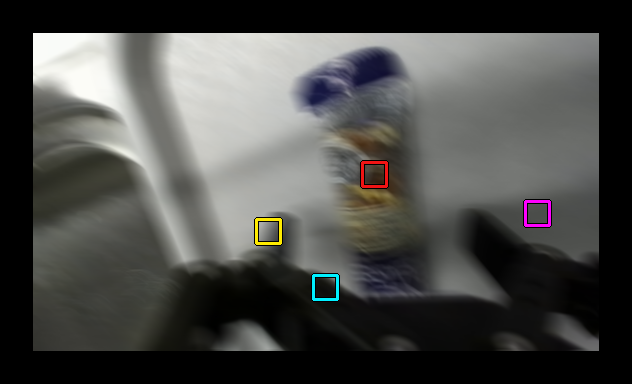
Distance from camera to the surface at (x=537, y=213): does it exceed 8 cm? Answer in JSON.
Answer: {"estimate": true}
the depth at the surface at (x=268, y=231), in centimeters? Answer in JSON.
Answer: {"estimate_cm": 18.2}
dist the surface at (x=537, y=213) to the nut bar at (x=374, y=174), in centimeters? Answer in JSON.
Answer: {"estimate_cm": 8.7}
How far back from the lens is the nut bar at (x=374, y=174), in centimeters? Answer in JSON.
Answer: {"estimate_cm": 14.6}
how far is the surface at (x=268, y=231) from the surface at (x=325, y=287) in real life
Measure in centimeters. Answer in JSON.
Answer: {"estimate_cm": 9.6}
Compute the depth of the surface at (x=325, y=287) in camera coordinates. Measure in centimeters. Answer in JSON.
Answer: {"estimate_cm": 9.1}
